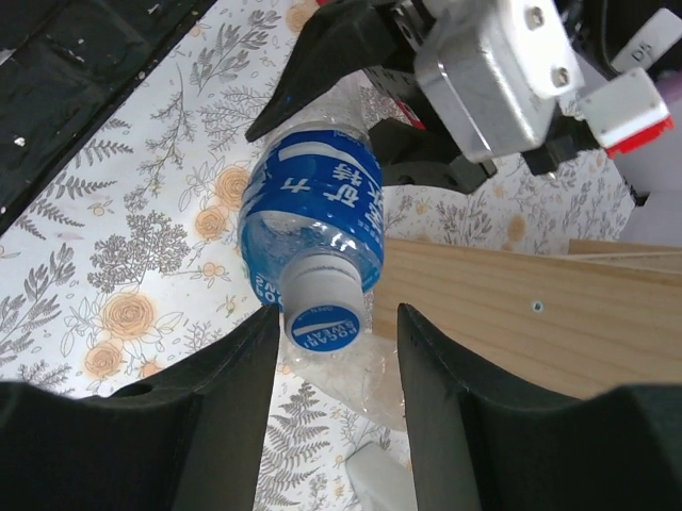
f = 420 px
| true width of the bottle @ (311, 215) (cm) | 6.0 |
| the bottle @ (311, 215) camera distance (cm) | 15.7 |
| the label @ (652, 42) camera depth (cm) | 17.0 |
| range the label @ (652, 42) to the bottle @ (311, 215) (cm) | 15.7 |
